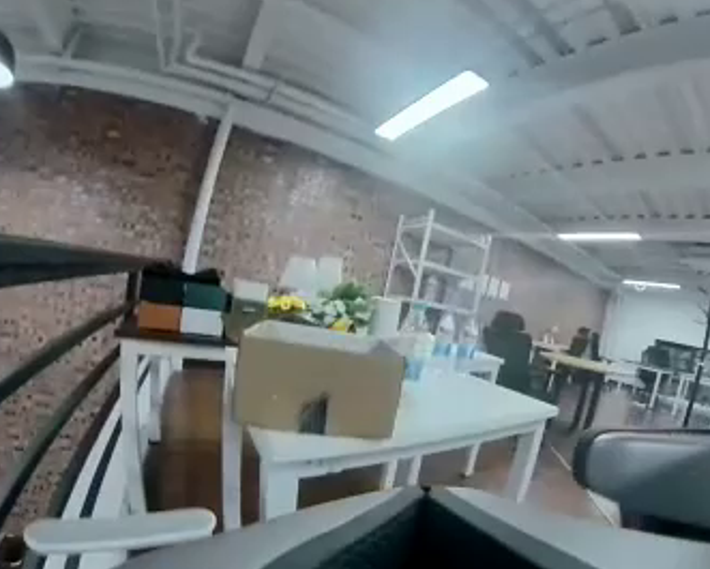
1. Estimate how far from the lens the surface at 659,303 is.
4.04 m
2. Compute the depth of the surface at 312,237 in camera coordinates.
3.40 m
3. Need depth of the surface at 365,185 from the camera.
3.66 m
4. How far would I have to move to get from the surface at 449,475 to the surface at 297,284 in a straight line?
1.39 m
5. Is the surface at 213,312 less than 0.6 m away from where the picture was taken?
No
